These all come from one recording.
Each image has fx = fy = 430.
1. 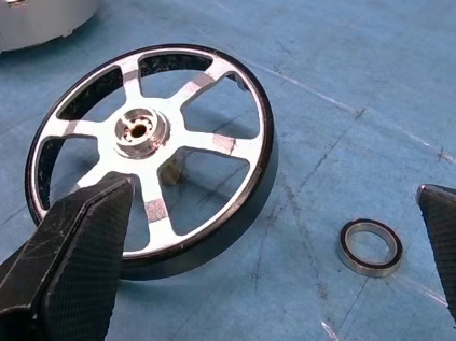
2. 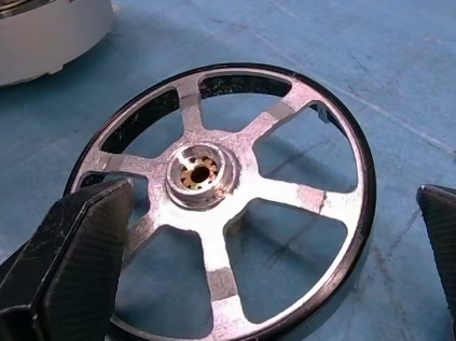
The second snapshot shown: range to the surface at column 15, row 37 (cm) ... 15.3
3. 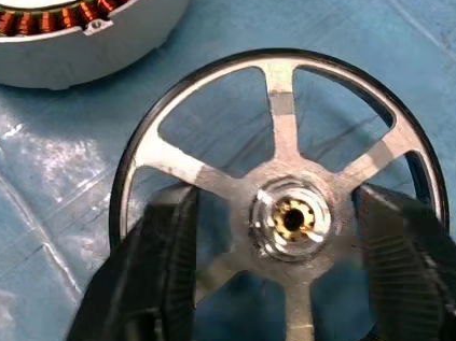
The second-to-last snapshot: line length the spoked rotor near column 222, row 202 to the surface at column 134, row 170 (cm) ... 2.9
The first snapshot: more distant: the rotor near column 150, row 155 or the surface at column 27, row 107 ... surface at column 27, row 107
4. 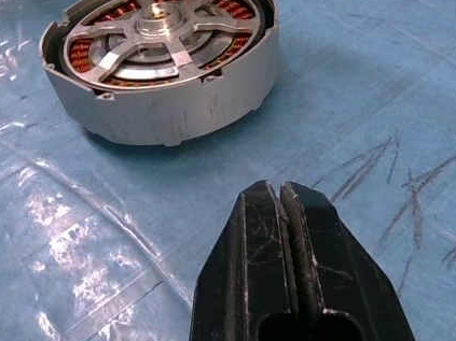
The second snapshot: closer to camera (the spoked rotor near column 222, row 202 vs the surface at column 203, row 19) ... spoked rotor near column 222, row 202
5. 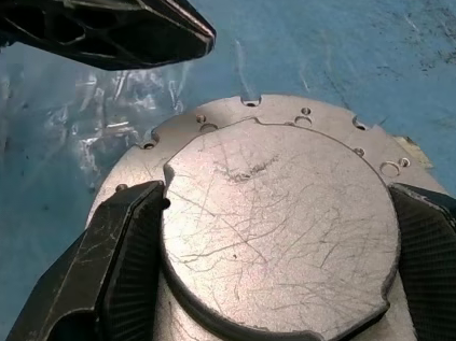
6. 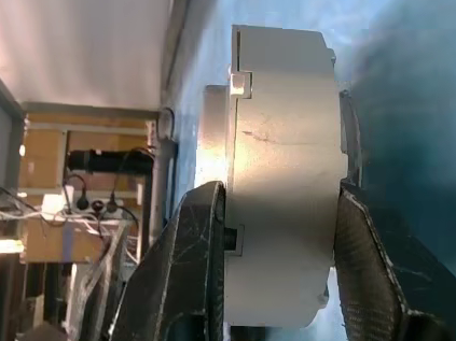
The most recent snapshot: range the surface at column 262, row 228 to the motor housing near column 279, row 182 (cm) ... 1.1
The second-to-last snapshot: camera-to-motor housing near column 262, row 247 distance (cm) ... 9.0
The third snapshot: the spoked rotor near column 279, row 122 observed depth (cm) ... 10.2
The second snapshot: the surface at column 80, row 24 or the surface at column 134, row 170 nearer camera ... surface at column 134, row 170
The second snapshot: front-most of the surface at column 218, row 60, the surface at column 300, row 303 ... surface at column 300, row 303
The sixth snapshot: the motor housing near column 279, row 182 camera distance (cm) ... 9.3
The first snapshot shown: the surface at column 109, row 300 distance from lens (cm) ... 8.7
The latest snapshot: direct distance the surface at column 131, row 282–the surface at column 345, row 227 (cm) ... 4.3
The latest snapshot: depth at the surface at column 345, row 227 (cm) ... 8.7
